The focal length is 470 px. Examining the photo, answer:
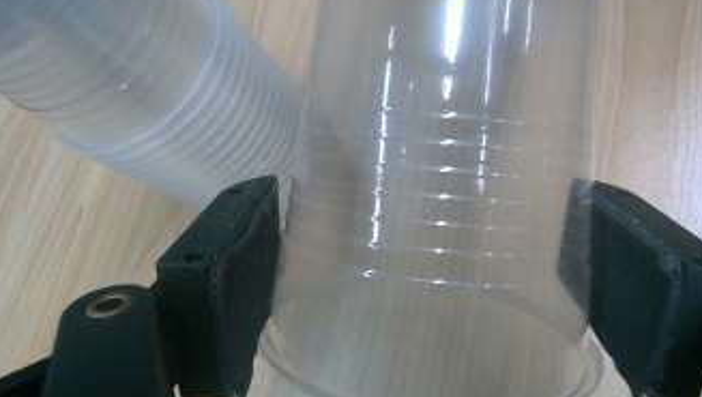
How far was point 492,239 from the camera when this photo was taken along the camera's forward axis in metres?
0.066

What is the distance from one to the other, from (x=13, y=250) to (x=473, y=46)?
318 mm

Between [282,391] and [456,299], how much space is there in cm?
15.4

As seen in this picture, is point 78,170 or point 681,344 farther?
point 78,170

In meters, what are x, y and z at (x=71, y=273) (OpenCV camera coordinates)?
(-0.154, 0.042, 0.267)

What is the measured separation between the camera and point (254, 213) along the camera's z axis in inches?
3.55

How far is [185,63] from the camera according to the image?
142 mm

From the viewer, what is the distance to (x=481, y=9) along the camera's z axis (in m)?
0.066

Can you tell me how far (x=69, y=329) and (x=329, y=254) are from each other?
37 millimetres

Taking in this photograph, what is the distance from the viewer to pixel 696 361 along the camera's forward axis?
0.197ft

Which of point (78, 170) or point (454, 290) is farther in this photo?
point (78, 170)

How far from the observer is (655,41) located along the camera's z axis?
0.609 ft

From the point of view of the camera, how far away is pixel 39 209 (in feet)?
0.966

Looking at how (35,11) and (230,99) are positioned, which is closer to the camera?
(35,11)

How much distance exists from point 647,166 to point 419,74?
0.483 ft

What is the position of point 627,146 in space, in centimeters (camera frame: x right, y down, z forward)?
(10.9, -2.0, 17.7)

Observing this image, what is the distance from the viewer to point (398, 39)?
0.069 m

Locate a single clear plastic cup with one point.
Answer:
(441, 217)
